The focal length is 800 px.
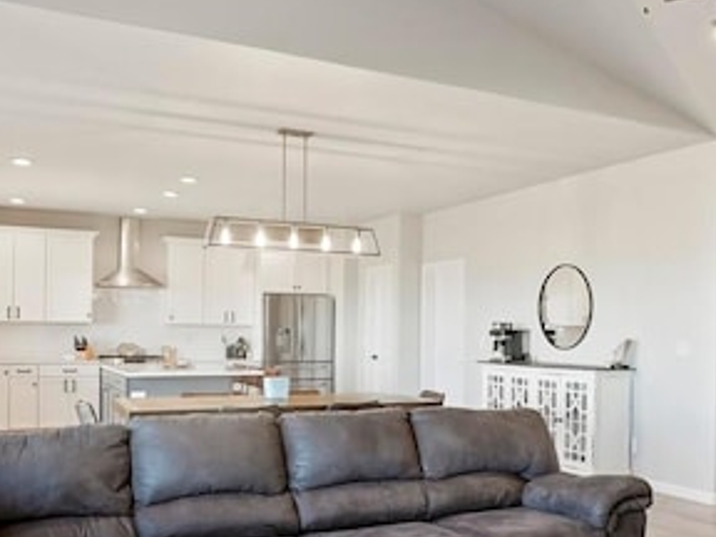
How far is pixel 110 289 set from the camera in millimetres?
10048

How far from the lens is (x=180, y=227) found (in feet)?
34.1

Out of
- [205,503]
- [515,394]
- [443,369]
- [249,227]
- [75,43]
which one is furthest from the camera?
[443,369]

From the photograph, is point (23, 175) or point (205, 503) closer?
point (205, 503)

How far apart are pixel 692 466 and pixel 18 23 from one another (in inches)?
198

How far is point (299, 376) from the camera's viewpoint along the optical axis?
10.2m

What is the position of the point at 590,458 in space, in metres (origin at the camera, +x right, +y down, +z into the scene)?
(1.86, 1.52, 6.08)

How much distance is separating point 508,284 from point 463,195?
103cm

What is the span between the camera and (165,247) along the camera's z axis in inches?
402

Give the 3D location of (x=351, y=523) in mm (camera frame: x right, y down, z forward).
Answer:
(-21, 1057, 3238)

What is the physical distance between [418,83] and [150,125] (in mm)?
2013

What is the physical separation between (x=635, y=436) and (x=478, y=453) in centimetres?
310

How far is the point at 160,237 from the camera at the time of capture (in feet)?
33.7

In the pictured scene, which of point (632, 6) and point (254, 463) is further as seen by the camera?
point (632, 6)

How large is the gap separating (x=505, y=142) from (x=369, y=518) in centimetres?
357

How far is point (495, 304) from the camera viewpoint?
814cm

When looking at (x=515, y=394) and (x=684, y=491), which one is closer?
(x=684, y=491)

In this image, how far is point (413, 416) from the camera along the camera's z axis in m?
3.77

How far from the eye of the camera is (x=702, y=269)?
570 cm

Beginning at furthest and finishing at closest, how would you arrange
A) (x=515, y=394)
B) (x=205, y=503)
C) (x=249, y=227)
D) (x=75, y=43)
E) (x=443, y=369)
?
(x=443, y=369) → (x=515, y=394) → (x=249, y=227) → (x=75, y=43) → (x=205, y=503)

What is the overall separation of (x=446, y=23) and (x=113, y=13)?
189cm

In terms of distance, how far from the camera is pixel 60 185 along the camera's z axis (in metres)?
8.15

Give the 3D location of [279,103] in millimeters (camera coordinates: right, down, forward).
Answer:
(-449, -994, 5248)
